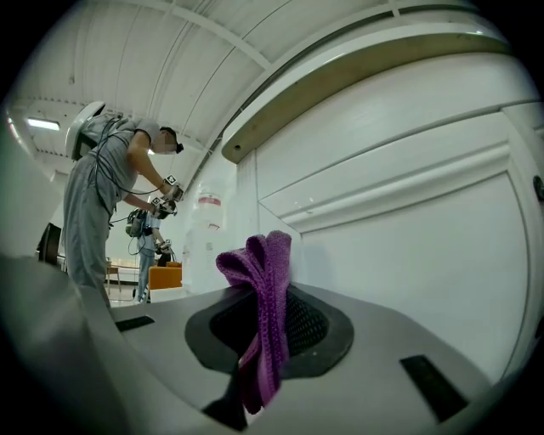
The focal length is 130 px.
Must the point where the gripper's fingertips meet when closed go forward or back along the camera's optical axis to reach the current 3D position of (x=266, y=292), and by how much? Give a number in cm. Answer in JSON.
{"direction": "back", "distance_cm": 2.4}

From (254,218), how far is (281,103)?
14.0cm

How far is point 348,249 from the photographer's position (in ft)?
0.275

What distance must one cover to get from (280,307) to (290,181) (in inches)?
4.39

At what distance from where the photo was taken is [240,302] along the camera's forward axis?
7.0cm

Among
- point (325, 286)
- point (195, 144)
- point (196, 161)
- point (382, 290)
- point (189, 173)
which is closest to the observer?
point (382, 290)

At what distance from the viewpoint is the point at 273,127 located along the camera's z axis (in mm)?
147

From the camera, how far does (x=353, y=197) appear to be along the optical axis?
0.084 m

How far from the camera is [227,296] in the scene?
0.075 metres

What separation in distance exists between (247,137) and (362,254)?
0.620ft

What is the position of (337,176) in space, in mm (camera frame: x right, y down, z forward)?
(51, -33, 94)

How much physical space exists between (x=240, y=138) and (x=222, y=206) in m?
1.005

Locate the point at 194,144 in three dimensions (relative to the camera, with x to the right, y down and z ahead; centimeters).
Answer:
(-151.4, -140.3, 205.8)

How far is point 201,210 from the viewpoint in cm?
96.7

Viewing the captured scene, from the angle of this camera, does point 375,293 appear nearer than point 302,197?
Yes

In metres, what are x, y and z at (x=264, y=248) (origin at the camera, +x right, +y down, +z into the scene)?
(-0.006, 0.023, 0.093)

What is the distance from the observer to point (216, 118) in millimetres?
1776

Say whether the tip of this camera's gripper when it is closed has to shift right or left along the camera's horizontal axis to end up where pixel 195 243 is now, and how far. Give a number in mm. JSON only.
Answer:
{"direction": "left", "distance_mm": 530}

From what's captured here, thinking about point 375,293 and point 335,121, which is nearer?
point 375,293

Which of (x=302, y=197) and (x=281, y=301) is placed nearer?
(x=281, y=301)

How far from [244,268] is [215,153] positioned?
102.28 inches

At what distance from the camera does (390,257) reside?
0.064 metres

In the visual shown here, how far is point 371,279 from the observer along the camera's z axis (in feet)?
0.225

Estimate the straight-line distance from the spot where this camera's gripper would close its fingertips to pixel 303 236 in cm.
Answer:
4.9

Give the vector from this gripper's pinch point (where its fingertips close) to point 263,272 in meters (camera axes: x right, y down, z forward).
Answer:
(0.000, -0.014, -0.018)

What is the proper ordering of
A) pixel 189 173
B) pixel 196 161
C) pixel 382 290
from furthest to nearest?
pixel 189 173
pixel 196 161
pixel 382 290

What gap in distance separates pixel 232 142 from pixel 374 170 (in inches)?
7.04
